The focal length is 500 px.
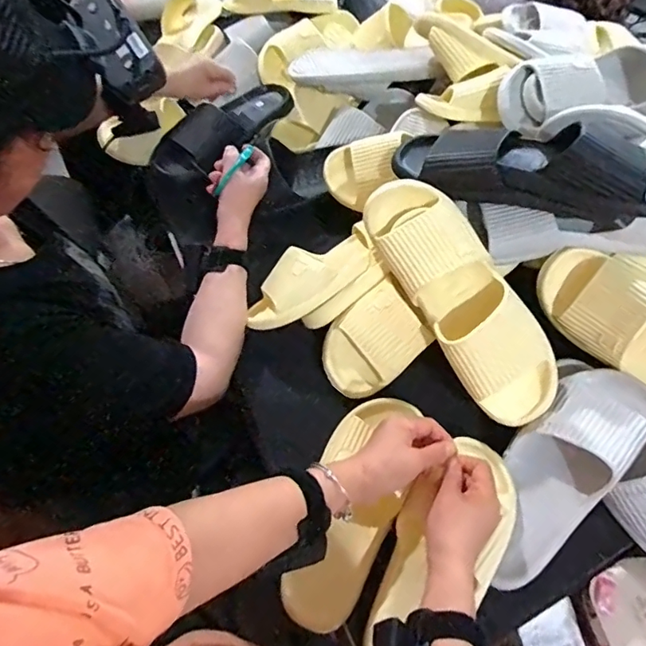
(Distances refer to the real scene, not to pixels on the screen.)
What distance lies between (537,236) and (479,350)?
163mm

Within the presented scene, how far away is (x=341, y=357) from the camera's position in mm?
632

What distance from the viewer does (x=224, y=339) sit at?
2.072 feet

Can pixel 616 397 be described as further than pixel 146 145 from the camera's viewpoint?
No

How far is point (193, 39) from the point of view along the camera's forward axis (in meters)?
0.96

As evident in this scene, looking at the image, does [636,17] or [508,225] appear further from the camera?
[636,17]

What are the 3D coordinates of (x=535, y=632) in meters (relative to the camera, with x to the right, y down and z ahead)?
(0.256, 0.372, 0.618)

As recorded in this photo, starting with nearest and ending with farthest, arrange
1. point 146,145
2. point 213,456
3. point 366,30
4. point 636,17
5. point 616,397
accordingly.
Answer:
point 616,397 → point 213,456 → point 146,145 → point 366,30 → point 636,17

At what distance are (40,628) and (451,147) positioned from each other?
1.842 feet

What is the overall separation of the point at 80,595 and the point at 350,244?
515 millimetres

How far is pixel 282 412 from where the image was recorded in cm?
67.5

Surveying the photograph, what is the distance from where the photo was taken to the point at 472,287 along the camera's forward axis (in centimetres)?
57.3

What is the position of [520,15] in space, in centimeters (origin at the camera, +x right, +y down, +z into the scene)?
(33.9, -52.8, 83.2)

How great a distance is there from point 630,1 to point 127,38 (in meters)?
1.42

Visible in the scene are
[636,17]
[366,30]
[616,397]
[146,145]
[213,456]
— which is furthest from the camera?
[636,17]

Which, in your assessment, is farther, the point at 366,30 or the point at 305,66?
the point at 366,30

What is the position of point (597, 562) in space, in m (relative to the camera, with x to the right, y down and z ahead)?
(0.294, 0.257, 0.546)

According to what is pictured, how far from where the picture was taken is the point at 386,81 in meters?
0.82

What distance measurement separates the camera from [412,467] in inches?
20.12

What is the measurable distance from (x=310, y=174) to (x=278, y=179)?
51 millimetres

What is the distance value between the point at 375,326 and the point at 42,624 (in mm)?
438

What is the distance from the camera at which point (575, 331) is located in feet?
1.98

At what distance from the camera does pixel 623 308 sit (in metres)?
0.56
